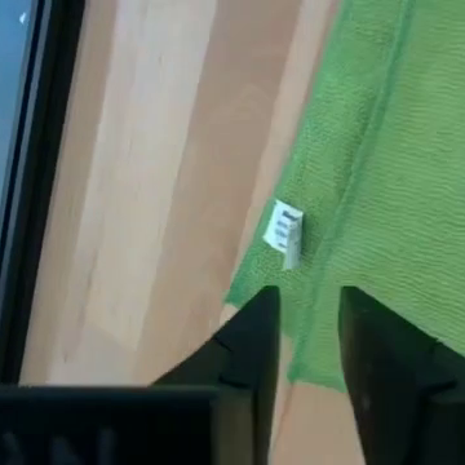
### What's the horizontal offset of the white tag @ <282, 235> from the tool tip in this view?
left: 0.3 inches

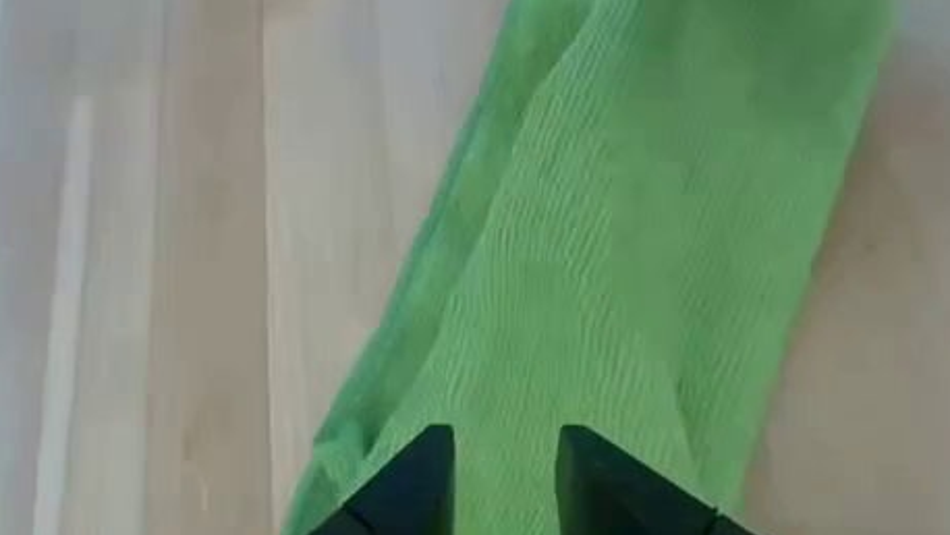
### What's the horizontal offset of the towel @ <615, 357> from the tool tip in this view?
right: 1.3 inches

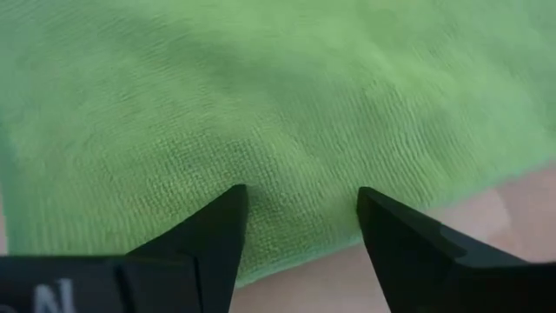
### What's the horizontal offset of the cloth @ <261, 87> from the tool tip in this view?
left: 0.7 inches

